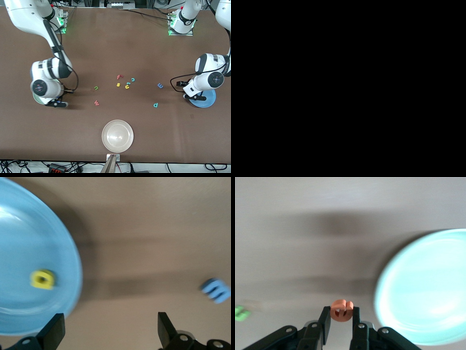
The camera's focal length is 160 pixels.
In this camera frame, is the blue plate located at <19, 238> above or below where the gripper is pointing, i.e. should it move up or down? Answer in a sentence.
In this camera frame, the fingers aim at the blue plate located at <19, 238> once they move up.
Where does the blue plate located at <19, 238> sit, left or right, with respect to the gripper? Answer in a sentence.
Relative to the end effector, the blue plate located at <19, 238> falls on the left.
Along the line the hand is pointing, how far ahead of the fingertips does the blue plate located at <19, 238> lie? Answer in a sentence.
The along-axis distance from the fingertips to the blue plate located at <19, 238> works out to 2.5 centimetres.
